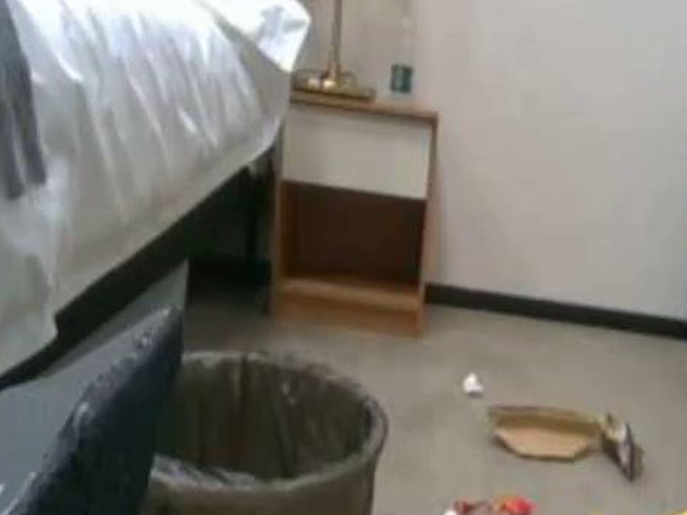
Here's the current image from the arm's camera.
distance camera the spot at pixel (536, 219) approx. 2.01 meters
Which is the far one, the spot at pixel (539, 113) or the spot at pixel (292, 503)? the spot at pixel (539, 113)
I want to know how far the spot at pixel (311, 191) is from the camera. approx. 1.95 meters
Report the depth value at the spot at pixel (209, 18). approx. 1.40 meters
Okay, the spot at pixel (347, 495) versus the spot at pixel (655, 375): which one's closer to the camera? the spot at pixel (347, 495)
Can you estimate how far the spot at pixel (311, 191) is from the spot at pixel (292, 503)? approx. 1.46 meters
